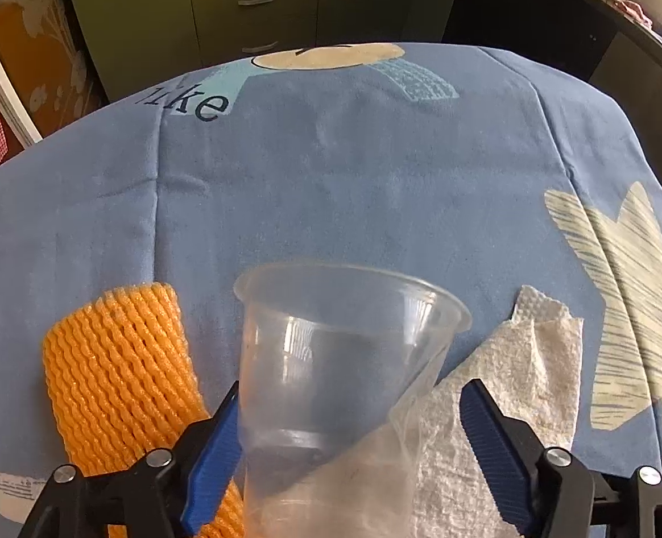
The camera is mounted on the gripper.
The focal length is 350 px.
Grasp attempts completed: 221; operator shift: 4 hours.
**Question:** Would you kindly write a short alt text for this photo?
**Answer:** A robot gripper positioned around a cup, with an orange foam net and a crumpled white tissue on either side.

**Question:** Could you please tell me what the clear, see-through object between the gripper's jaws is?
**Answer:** It is a clear plastic cup.

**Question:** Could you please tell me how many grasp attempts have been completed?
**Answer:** 221 grasp attempts

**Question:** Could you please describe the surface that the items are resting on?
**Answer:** They are resting on a blue fabric covering with printed designs and some lettering.

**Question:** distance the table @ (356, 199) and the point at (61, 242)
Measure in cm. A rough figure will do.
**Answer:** 16

